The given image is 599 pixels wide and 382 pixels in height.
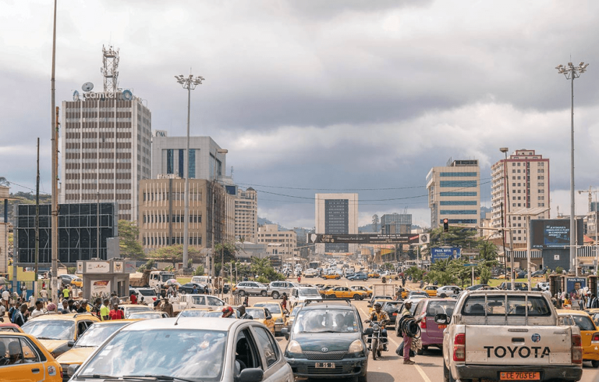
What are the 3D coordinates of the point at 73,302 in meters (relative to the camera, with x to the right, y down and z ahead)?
(-9.49, 4.69, 29.84)

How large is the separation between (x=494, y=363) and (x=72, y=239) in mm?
69855

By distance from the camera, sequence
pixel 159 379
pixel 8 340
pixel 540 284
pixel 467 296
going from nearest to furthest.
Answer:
pixel 159 379, pixel 8 340, pixel 467 296, pixel 540 284

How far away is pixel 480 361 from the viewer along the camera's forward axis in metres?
11.3

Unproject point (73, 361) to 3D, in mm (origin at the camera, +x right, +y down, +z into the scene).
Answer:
(-4124, 3106, 12977)

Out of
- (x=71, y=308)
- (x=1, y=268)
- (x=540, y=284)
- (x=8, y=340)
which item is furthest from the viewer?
(x=1, y=268)

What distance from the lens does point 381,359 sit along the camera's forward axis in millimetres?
19688

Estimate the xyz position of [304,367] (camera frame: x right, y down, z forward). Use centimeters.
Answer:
(10, 357, 1438)

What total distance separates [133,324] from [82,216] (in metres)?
70.3

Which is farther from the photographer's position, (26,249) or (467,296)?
(26,249)

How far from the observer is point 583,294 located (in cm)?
4222

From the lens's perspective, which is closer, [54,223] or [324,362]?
[324,362]

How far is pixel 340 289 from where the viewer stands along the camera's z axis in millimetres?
65625

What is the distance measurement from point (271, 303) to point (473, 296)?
20.4 metres

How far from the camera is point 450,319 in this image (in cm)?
1438

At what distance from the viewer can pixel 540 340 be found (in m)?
11.2

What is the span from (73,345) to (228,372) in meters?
8.82

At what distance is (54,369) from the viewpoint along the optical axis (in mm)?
10977

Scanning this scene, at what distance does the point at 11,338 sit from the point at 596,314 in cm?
1883

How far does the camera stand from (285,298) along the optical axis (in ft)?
126

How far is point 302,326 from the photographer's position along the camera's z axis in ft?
52.5

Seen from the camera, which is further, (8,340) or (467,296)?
(467,296)

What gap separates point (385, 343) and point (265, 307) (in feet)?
34.3
